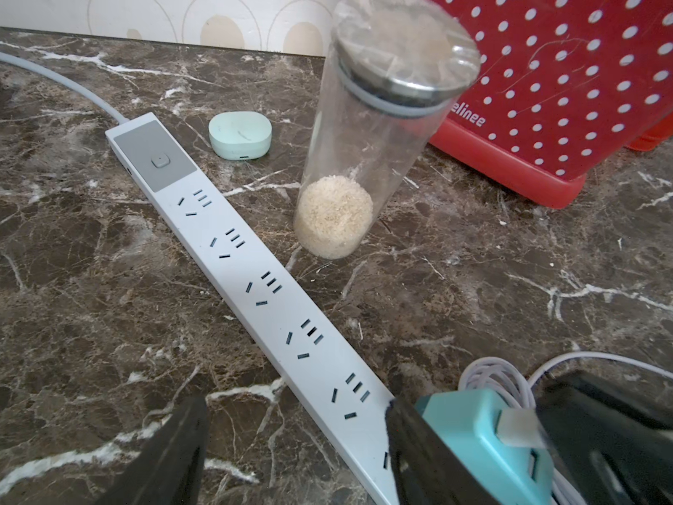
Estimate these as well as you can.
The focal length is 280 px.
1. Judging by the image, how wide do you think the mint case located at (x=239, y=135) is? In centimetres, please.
5.7 centimetres.
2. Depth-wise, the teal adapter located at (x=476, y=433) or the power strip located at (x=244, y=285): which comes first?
The teal adapter.
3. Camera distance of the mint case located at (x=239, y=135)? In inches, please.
10.3 inches.
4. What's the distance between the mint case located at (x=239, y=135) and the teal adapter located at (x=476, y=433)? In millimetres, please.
257 millimetres.
